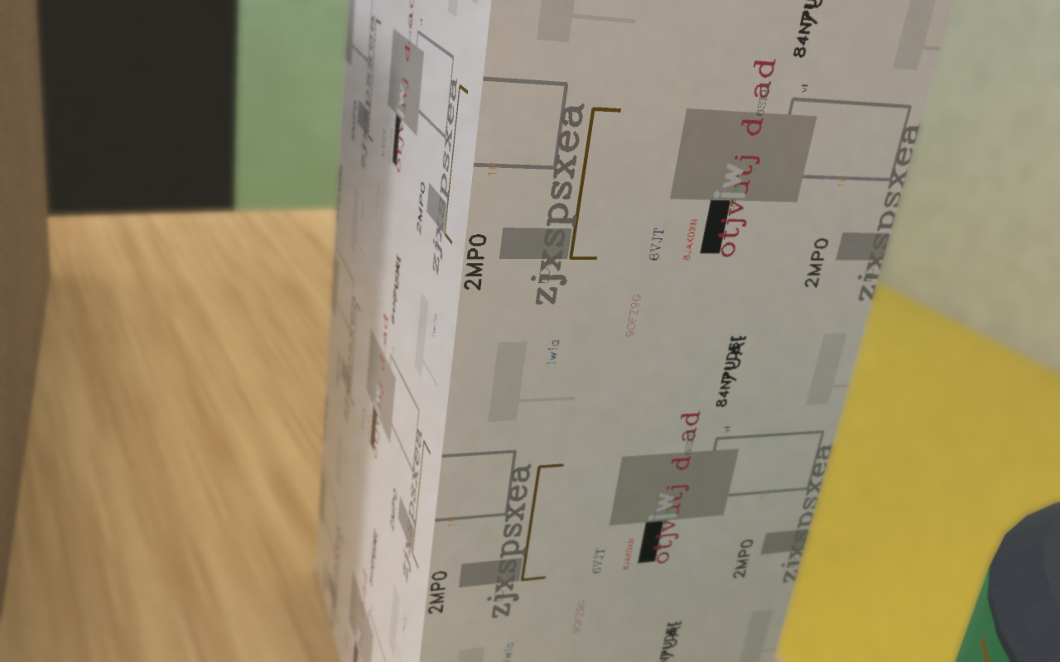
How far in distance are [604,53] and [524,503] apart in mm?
69

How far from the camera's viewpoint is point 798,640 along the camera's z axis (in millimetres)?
1602

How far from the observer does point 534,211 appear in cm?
14.5

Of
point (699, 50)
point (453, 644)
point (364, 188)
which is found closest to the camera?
point (699, 50)

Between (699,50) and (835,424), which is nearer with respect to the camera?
(699,50)

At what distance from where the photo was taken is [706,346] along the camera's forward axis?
6.46 inches

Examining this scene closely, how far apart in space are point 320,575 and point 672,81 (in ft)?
0.55

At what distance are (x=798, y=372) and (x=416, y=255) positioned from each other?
6.4cm

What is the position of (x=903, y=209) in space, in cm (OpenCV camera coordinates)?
(110.1, -35.7, 314.1)

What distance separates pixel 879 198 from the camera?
163 mm

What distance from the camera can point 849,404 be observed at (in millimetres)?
2404

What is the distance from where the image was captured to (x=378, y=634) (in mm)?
200

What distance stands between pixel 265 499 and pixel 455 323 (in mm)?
165

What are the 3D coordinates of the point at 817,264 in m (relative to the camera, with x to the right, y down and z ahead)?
(0.044, -0.010, 0.165)

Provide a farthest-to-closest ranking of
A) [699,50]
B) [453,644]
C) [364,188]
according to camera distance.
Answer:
[364,188]
[453,644]
[699,50]

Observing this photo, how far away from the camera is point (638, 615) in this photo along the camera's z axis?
183 mm

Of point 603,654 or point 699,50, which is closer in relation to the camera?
point 699,50

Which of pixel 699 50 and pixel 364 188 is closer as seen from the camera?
pixel 699 50

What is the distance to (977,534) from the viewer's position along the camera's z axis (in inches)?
76.93

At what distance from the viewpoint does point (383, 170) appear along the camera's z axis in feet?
0.62

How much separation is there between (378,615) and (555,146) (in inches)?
4.02

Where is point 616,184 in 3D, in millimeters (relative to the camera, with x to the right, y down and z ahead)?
(12, -20, 147)

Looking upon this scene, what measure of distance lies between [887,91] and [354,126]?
10.4cm
